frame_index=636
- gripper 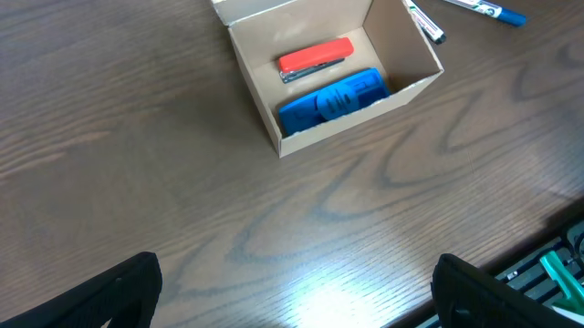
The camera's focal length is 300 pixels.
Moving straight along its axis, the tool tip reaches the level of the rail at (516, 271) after 0.194 meters.
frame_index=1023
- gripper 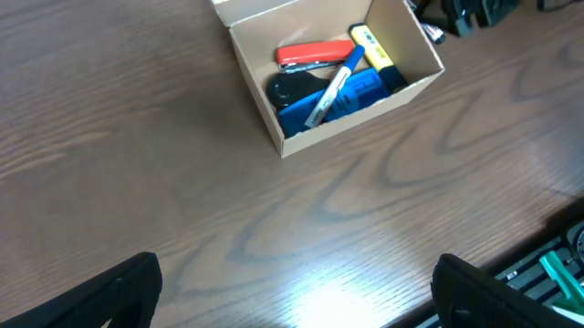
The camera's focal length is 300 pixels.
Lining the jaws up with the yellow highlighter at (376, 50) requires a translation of 0.108 meters to the right and 0.036 meters up.
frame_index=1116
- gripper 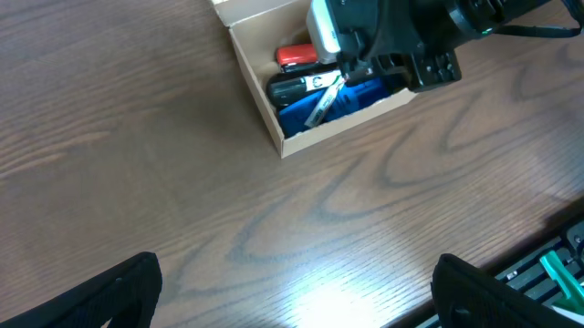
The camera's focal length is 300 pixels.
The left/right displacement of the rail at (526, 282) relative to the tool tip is 0.281 meters to the right.
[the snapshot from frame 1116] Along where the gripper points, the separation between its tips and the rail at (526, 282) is 0.186 meters.
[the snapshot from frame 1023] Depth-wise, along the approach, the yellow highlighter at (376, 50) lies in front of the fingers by 0.346 meters.
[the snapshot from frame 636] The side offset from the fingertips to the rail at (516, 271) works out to 0.272 meters to the right.
